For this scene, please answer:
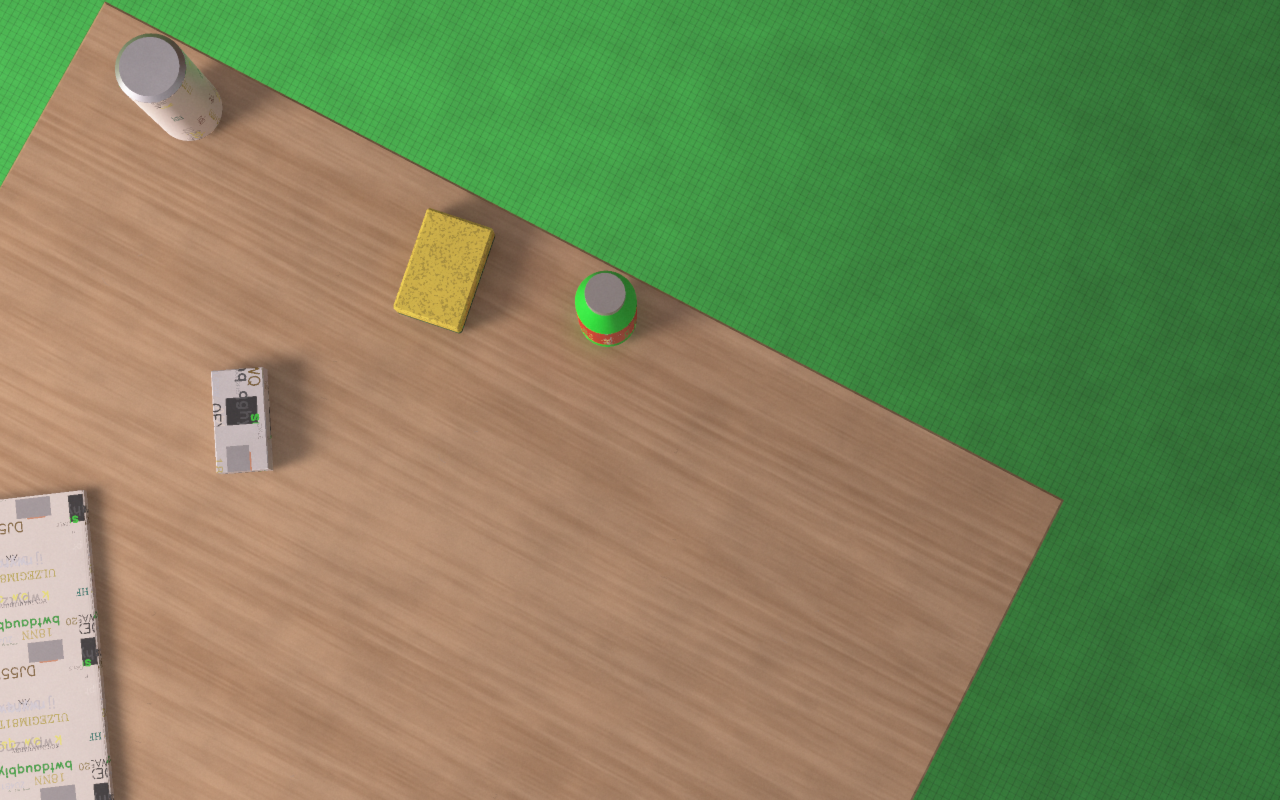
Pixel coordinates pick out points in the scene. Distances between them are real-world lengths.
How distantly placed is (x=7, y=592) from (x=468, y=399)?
1.291 ft

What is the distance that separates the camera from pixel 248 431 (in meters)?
1.51

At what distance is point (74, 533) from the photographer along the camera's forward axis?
4.958 ft

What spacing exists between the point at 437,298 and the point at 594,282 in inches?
6.69

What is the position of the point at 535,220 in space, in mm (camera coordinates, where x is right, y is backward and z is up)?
(-125, -2290, 215)

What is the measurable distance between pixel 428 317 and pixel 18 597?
39.2 centimetres

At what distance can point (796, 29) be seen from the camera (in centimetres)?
231.1

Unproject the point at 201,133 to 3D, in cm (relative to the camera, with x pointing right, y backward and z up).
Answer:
(-35.2, -153.3, 21.4)

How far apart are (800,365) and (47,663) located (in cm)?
64.1

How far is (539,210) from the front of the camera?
90.18 inches

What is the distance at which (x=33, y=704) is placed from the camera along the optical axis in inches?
59.02

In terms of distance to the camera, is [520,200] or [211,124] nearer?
[211,124]

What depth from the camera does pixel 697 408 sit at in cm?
153.0

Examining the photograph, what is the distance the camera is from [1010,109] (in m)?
2.30

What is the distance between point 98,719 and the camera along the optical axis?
4.915 feet

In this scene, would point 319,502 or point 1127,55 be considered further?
point 1127,55

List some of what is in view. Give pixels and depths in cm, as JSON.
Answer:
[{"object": "sponge", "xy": [444, 270], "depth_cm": 151.5}, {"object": "bottle", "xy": [606, 308], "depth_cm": 139.9}]

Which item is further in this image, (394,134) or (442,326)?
(394,134)
